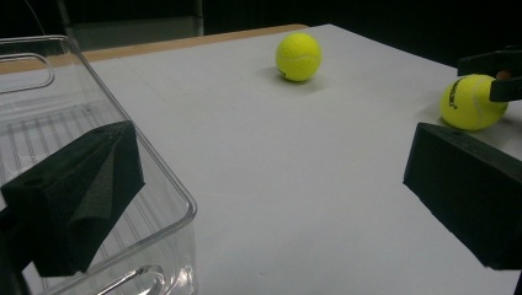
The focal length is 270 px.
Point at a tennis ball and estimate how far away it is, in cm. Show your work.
Position in the image: (470, 113)
Endpoints: (458, 80), (484, 127)
Apparent size = √((484 − 458)² + (127 − 80)²) = 54 px
Actual size ≈ 6.2 cm
Distance = focal length × actual size / apparent size = 270 × 6.2 / 54 = 31.0 cm
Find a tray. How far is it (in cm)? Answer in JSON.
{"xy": [58, 102], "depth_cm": 27.3}
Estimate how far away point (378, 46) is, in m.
0.611
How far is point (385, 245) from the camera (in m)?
0.195
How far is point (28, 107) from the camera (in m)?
0.260
